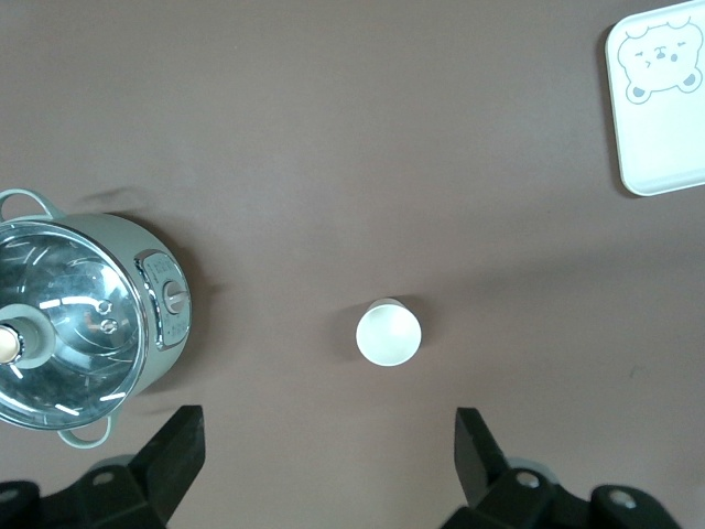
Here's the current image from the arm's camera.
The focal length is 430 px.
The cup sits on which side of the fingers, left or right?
right
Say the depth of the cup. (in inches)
20.1
